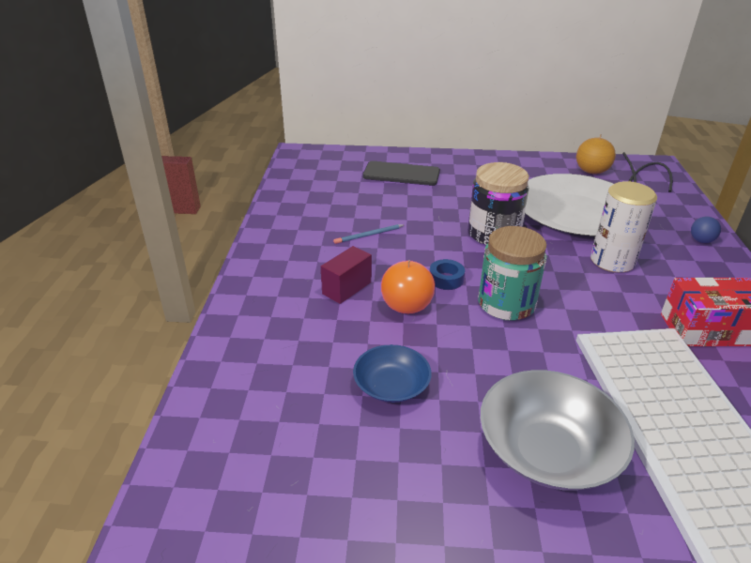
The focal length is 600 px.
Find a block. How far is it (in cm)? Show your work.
Pixel: (345, 274)
Edge pixels: (322, 290), (371, 257)
Span in pixels = √((371 - 322)² + (290 - 257)²) = 59 px
Physical span ≈ 8.3 cm
Depth = focal length × physical span / span in pixels = 600 × 8.3 / 59 = 84.4 cm
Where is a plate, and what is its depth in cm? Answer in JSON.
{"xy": [567, 202], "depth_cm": 106.7}
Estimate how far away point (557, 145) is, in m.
1.362
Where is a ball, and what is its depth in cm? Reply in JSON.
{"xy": [706, 229], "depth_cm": 94.3}
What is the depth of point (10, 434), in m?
1.821
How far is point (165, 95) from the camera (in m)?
3.525
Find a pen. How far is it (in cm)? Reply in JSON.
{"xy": [367, 234], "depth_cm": 97.3}
